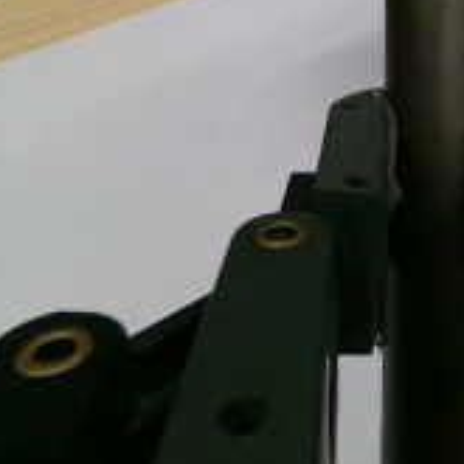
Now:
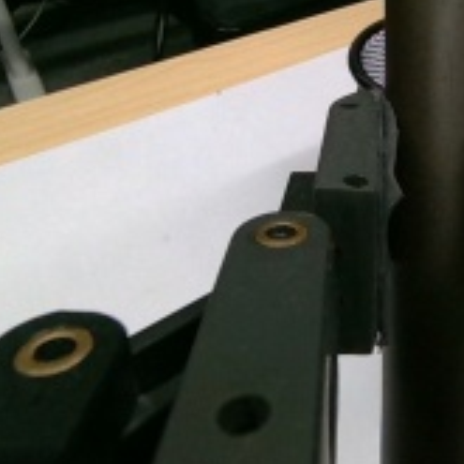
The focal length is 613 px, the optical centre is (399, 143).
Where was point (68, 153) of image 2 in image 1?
[97, 39]
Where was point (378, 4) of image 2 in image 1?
out of view
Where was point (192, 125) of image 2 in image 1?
[224, 10]
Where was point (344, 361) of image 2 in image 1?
hidden
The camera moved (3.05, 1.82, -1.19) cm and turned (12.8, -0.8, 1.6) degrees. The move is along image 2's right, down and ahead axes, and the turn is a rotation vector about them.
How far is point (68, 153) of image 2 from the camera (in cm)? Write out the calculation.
In image 1: (97, 39)
Lens distortion: small
Corrected for the turn = (97, 39) rotated by (-12.8, 0.8, -1.6) degrees = (110, 185)
Shift in x = 110 - 68 = 42 px
Pixels from centre = 110 - 399 = -289 px
Depth = (focal length * move right - pixels from centre * move ahead) / shift = (613 * 3.05 - (-289) * (-1.19)) / 42 = (1869.65 - 343.91) / 42 = 1525.74 / 42 = 36.3 cm
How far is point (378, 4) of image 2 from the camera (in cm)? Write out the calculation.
In image 1: out of view, so can't triangulate
Depth ~ 58.2 cm
